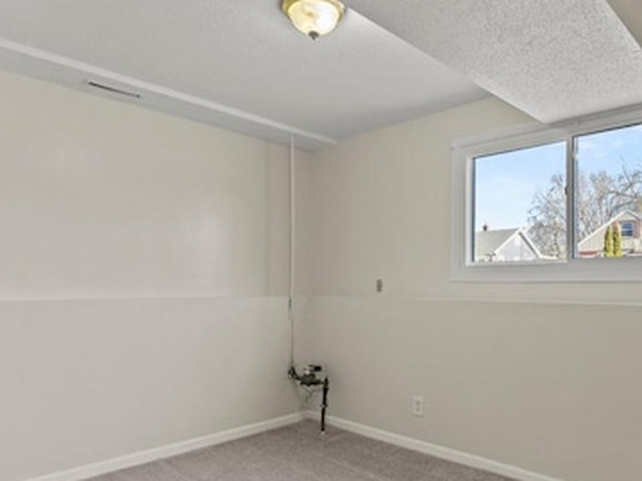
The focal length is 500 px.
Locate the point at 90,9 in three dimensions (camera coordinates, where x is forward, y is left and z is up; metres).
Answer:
(2.54, 1.05, 1.05)

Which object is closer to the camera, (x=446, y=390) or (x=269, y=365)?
(x=446, y=390)

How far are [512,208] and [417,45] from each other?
63.9 inches

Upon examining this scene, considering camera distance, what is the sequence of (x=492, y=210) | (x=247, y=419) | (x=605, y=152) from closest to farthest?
1. (x=605, y=152)
2. (x=492, y=210)
3. (x=247, y=419)

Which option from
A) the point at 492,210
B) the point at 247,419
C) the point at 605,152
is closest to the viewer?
the point at 605,152

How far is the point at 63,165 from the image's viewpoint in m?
3.39

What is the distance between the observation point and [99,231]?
3.51 meters

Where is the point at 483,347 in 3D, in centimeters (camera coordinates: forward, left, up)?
(315, -108, -71)

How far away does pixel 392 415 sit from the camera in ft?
12.1

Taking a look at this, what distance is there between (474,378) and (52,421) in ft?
8.70

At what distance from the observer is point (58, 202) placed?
3346mm

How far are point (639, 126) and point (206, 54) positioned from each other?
2.48m

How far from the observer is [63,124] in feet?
11.2

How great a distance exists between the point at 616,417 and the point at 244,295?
288 cm

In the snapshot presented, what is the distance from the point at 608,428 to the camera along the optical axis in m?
2.52

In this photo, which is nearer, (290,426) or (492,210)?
(492,210)

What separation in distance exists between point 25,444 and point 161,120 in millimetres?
2297

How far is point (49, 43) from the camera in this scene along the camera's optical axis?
9.49ft

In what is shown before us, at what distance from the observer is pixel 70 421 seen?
319cm

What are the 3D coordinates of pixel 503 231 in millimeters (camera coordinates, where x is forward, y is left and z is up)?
(3344, -1272, 56)

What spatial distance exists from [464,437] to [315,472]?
1.03 metres

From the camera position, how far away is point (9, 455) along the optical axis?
2946 mm

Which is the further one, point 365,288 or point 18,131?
point 365,288
